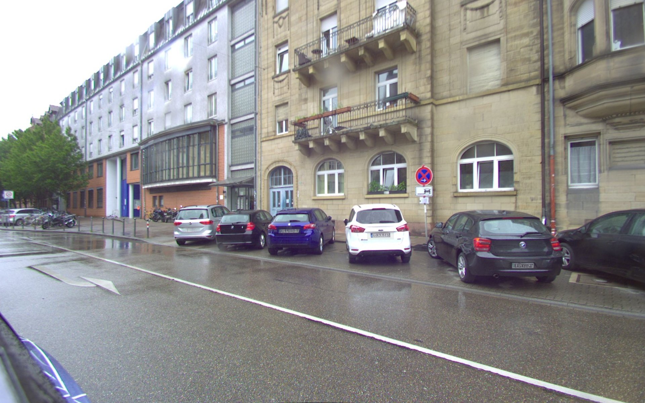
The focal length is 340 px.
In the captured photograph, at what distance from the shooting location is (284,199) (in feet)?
65.9

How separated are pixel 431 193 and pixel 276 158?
11563mm

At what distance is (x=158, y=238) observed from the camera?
55.5ft

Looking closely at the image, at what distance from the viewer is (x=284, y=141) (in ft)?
64.9

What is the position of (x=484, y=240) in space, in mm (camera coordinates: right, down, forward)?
(3182, 752, 6383)

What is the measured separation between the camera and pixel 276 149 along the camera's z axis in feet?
66.3

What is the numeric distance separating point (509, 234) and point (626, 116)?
23.4ft

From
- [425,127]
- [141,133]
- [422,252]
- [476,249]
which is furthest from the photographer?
[141,133]

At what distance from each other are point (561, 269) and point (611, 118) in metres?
7.09

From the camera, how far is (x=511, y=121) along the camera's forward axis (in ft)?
39.4

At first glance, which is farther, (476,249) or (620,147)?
(620,147)

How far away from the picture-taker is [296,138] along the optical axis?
1713 centimetres

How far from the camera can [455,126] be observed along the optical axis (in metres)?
13.3

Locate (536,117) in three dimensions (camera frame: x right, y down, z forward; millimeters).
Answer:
(7515, -2763, 11514)

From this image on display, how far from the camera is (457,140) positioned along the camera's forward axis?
13.2 m

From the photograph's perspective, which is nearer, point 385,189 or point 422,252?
point 422,252

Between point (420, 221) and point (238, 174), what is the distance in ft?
45.6

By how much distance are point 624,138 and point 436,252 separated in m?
7.21

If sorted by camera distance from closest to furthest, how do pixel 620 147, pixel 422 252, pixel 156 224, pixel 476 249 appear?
1. pixel 476 249
2. pixel 422 252
3. pixel 620 147
4. pixel 156 224

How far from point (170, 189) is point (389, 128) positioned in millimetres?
21976

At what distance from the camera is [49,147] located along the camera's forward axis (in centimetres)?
3759

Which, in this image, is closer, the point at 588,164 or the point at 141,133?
the point at 588,164

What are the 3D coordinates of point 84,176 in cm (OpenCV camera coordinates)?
(-2773, -275, 3986)
